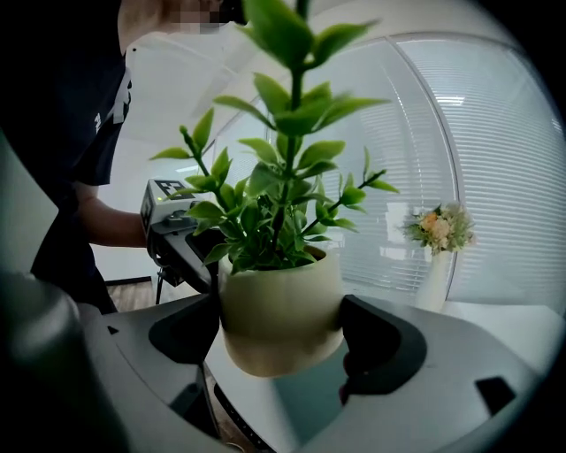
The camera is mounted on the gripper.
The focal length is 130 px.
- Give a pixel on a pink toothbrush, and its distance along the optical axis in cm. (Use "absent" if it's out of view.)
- absent
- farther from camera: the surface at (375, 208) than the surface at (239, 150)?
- nope
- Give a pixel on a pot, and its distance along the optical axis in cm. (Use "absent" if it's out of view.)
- (282, 310), 5.3 cm
